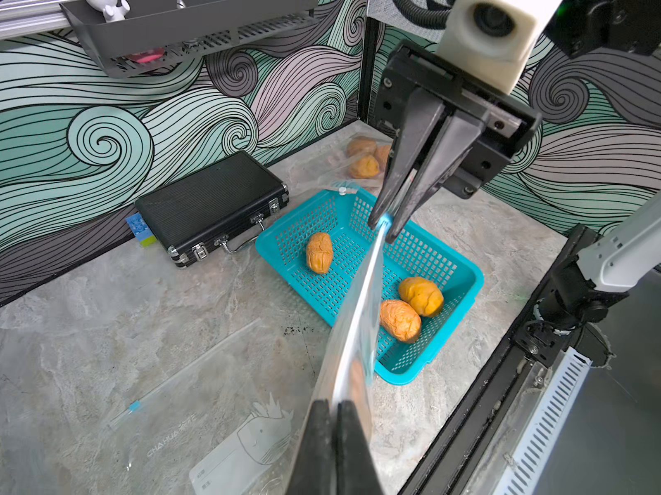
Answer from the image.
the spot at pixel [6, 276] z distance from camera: 21.9 in
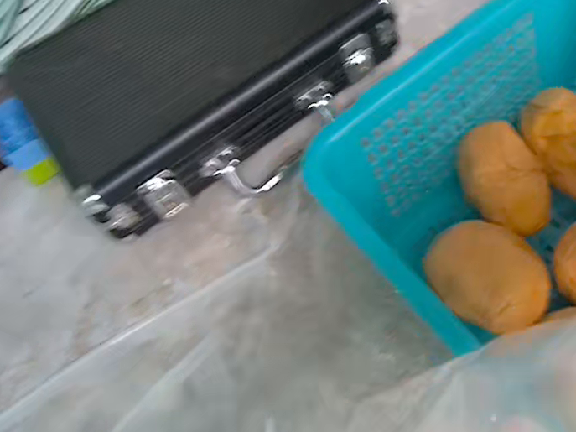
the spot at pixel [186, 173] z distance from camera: 19.7 in
